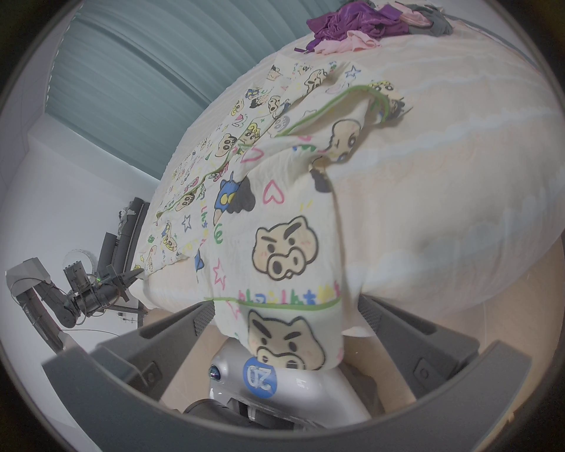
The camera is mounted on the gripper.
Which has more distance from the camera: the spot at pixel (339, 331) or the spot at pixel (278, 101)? That's the spot at pixel (278, 101).
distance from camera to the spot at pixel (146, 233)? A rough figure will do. I'd estimate 52 cm.
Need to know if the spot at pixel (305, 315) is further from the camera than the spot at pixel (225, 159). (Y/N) N
